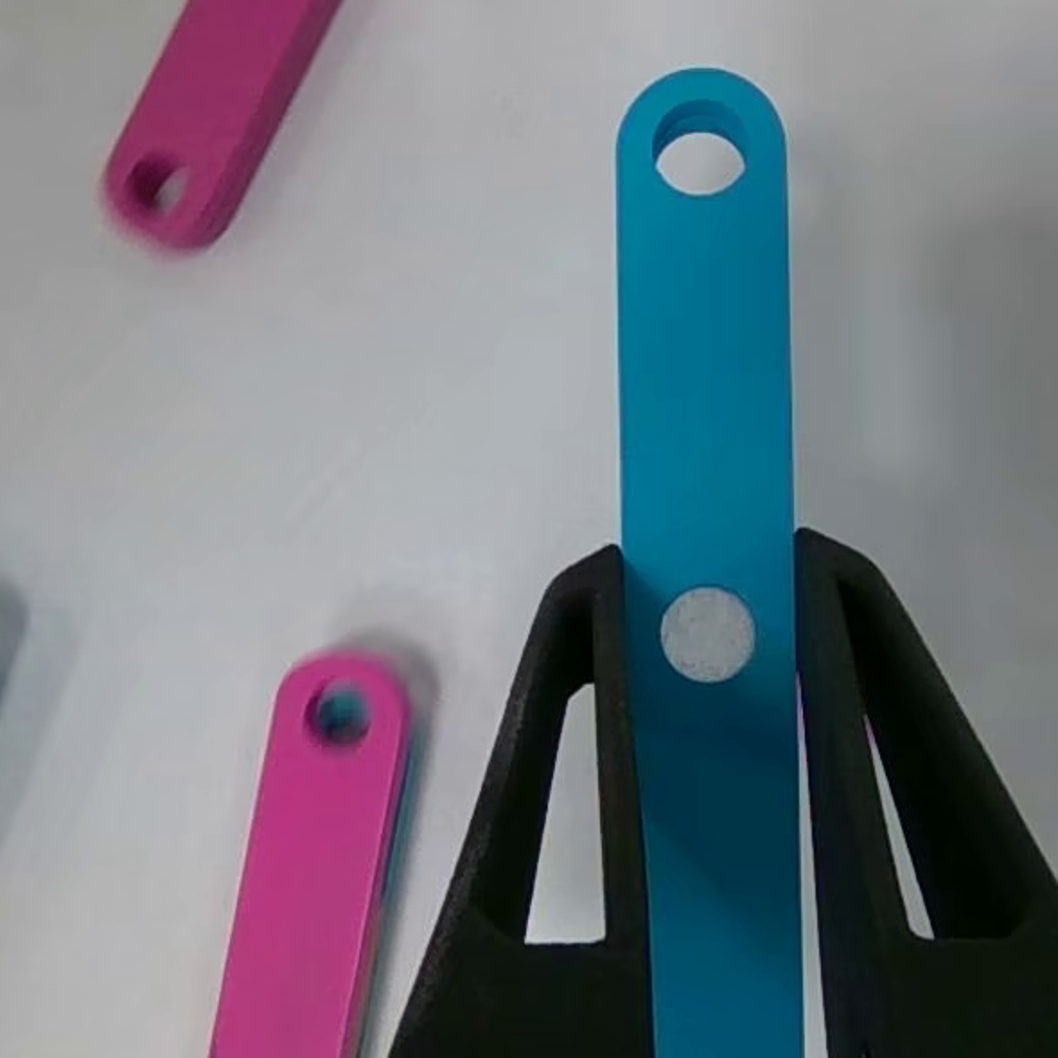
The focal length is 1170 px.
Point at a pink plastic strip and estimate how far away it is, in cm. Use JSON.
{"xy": [286, 1037], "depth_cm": 16.5}
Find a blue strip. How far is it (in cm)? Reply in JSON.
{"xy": [701, 243], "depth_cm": 12.7}
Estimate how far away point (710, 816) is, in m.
0.126
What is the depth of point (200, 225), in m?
0.175
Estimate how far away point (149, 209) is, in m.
0.177
